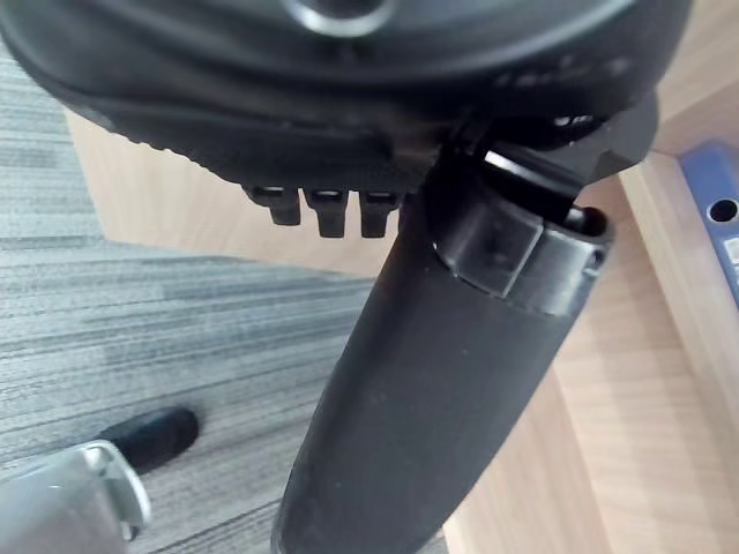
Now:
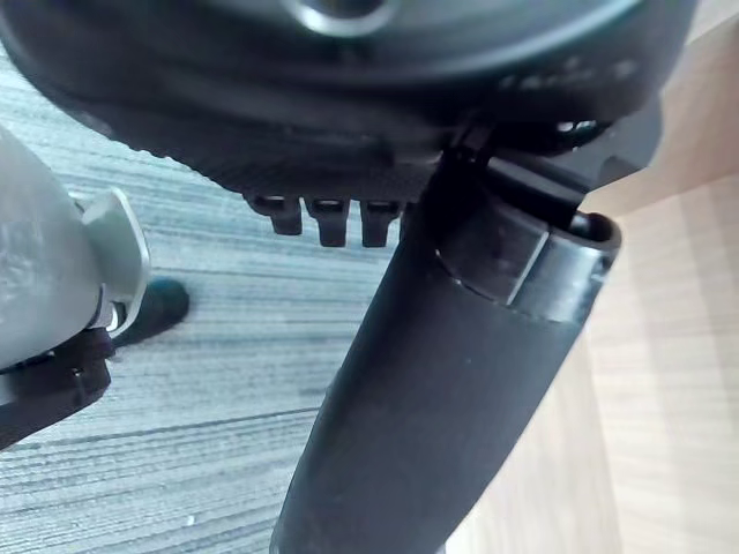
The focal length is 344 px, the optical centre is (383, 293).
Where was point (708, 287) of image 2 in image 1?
[640, 310]
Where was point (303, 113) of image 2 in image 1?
on the gripper
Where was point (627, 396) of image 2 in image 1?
[590, 405]
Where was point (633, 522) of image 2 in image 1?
[612, 513]
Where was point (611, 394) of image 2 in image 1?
[577, 403]
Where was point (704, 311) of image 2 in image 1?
[640, 330]
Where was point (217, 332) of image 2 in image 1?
[225, 438]
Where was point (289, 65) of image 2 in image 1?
on the gripper
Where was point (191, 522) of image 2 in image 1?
out of view
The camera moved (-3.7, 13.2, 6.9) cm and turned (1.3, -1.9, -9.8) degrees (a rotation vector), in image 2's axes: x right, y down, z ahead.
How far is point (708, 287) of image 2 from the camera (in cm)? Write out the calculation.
In image 1: (640, 310)
Lens distortion: small
With the camera's turn undone = (640, 310) rotated by (-1.3, 1.9, 9.8) degrees = (651, 364)
Parallax in y = 364 − 287 = 77 px
Pixels from centre = 364 − 293 = 71 px
Depth = (focal length × move down − pixels from centre × move ahead) ÷ parallax = (344 × 13.2 − 71 × 6.9) ÷ 77 = (4540.8 − 489.9) ÷ 77 = 4050.9 ÷ 77 = 52.6 cm
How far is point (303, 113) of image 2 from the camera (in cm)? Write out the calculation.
In image 1: it moves with the camera, so can't triangulate
Depth ≈ 4.5 cm
